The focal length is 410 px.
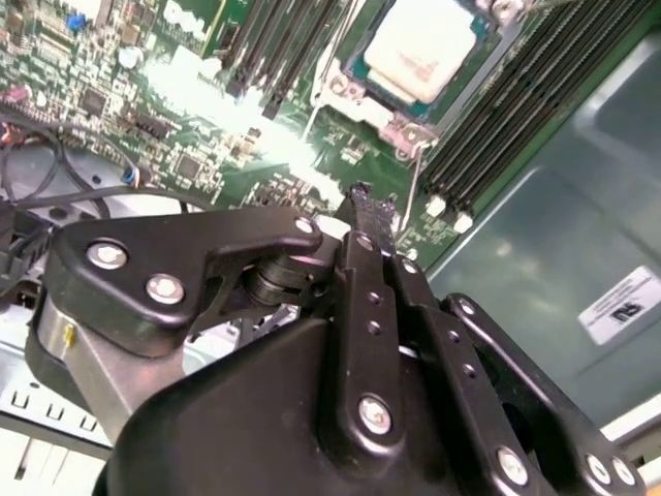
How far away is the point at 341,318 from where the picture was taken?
8.4 centimetres

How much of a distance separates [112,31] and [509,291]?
0.770 feet

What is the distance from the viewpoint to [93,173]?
9.97 inches

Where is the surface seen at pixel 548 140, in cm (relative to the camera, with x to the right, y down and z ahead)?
(12.2, -5.9, 22.6)

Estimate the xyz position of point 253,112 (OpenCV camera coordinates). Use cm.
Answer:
(-4.1, -7.2, 22.1)

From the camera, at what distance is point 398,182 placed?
9.50 inches

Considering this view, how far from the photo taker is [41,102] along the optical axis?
21.9 cm

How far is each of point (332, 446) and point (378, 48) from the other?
185 millimetres

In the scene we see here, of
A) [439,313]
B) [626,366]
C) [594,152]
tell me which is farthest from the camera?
[594,152]

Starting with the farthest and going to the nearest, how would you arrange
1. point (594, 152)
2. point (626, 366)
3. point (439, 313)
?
point (594, 152), point (626, 366), point (439, 313)

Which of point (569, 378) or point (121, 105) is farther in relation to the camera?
point (121, 105)

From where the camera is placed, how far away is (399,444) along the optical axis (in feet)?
0.198

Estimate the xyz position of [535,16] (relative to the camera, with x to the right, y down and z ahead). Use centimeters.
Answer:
(9.9, -11.0, 19.4)

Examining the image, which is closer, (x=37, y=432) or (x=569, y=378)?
(x=569, y=378)

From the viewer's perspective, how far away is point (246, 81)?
203 millimetres

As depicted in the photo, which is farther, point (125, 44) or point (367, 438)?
point (125, 44)

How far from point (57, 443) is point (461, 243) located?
272 mm

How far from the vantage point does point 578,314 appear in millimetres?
161

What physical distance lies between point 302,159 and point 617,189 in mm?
154

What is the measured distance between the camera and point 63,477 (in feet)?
1.423

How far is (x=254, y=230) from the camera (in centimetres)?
10.0

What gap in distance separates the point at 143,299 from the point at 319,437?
0.036 m

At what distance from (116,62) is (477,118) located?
0.625 ft
